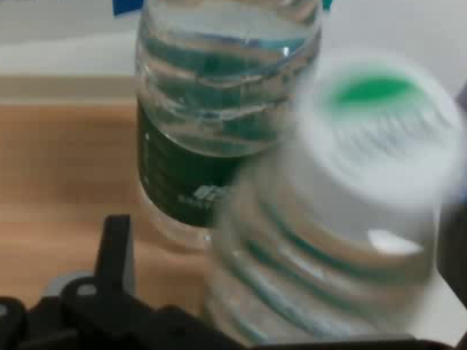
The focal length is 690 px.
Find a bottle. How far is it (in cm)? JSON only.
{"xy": [229, 39], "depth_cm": 20.0}
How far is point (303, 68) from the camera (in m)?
0.214
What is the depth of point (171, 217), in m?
0.290
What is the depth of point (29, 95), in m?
0.361
